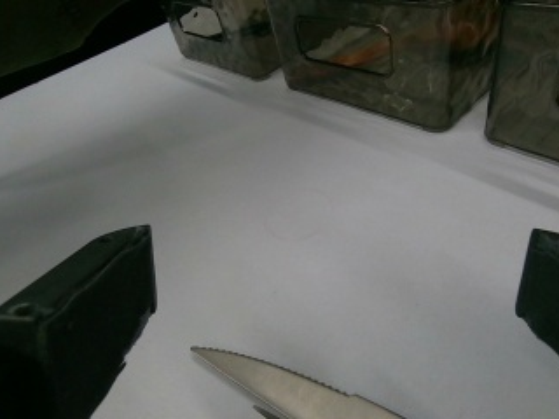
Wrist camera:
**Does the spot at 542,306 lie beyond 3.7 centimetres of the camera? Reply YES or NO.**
YES

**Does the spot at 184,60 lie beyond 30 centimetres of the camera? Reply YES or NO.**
YES

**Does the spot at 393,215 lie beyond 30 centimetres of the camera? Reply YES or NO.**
NO

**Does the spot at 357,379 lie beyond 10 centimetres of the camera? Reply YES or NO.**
YES

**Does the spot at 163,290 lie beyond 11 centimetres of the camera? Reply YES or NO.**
YES

